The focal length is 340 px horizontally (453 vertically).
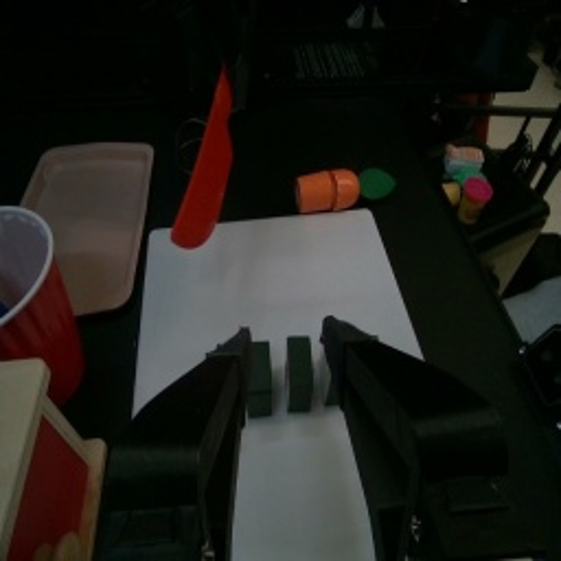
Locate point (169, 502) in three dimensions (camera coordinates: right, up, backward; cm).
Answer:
(-2.3, -3.3, -6.9)

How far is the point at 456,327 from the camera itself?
0.351 metres

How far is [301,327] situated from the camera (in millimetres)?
342

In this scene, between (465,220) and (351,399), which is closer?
(351,399)

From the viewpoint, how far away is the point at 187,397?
9.0 cm

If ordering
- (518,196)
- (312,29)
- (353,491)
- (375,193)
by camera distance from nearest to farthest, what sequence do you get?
(353,491), (375,193), (312,29), (518,196)

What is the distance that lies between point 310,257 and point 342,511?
0.659 ft

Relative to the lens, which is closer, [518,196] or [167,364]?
[167,364]

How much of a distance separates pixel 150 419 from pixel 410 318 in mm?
320

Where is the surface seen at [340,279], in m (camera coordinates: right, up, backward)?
(0.066, 0.006, -0.374)

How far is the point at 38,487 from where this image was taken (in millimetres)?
196

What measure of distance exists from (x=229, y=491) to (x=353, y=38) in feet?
2.290

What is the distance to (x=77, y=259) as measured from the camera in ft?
1.228

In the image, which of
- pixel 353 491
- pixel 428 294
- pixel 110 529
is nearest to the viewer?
pixel 110 529

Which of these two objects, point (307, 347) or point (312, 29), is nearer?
point (307, 347)

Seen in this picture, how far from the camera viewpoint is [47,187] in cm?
43.3

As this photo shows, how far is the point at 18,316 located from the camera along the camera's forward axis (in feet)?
0.714

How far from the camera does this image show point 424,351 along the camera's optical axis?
1.099 ft

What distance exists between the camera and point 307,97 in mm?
561

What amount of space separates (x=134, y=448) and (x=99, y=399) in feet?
0.875

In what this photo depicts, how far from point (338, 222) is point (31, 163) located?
418mm

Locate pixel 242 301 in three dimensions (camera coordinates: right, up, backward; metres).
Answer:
(-0.041, -0.012, -0.355)

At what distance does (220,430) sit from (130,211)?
0.377m
